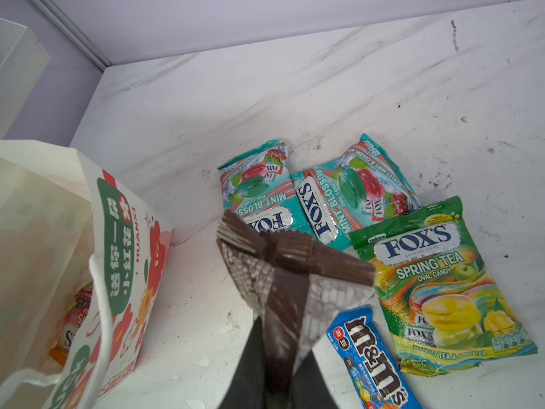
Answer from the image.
<question>Suppose a radar at the camera lens pinged once. Would the echo off the dark brown packet @ (288, 273) arrive after the echo off the green pouch?</question>
<answer>No.</answer>
<question>Turning the picture 90 degrees clockwise into portrait, which half would hold the green pouch, the top or bottom?</question>
<answer>Bottom.</answer>
<question>In a Ken Burns effect going from the dark brown packet @ (288, 273) to the green pouch, does the view drift right or left?</question>
<answer>Right.</answer>
<question>When rendering a z-buffer whose values increase with distance from the camera, which has the smaller value, the green pouch or the dark brown packet @ (288, 273)?</question>
<answer>The dark brown packet.</answer>
